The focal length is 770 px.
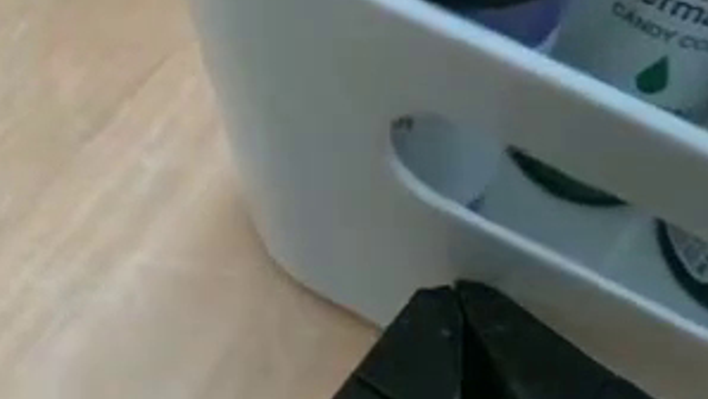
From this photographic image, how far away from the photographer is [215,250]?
14.6 cm

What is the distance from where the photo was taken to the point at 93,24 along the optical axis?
0.172 meters

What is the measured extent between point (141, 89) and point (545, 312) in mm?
99

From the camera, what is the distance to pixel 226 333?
13.8cm

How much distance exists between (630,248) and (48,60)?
12.6 centimetres

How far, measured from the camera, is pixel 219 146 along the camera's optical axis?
0.158 m

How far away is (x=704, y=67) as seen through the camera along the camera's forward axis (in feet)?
0.398

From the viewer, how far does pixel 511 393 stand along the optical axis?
0.076 meters

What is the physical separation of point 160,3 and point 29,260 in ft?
0.221

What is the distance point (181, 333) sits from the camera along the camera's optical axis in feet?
0.450

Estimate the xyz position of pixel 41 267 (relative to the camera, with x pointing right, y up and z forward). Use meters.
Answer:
(-0.056, -0.012, 0.141)

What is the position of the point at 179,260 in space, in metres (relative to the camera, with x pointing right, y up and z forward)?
(-0.032, -0.011, 0.144)

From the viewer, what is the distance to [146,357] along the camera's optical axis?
0.441 feet

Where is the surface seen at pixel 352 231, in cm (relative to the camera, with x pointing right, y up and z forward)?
(0.0, -0.5, 11.4)

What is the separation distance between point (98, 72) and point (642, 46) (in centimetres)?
11.0

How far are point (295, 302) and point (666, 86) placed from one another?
0.244ft

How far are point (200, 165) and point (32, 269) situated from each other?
0.120ft

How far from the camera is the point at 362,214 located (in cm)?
10.9
